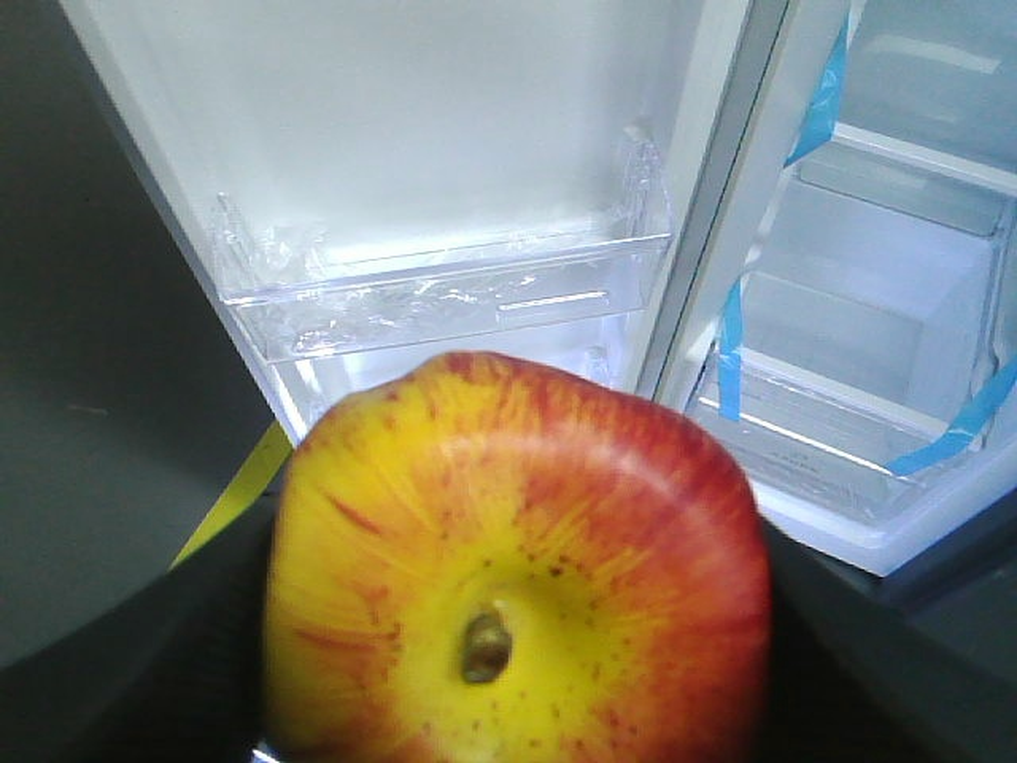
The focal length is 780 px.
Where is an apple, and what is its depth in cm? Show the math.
Position in the image: (520, 573)
Edges: (272, 557), (765, 557)
Size in pixels = 765 - 272 = 493 px
True size ≈ 6.0 cm
Distance from the camera = focal length · true size / size in pixels = 780 · 6.0 / 493 = 9.5 cm
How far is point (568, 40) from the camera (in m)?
0.446
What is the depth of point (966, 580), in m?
0.868
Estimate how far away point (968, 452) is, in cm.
86.5
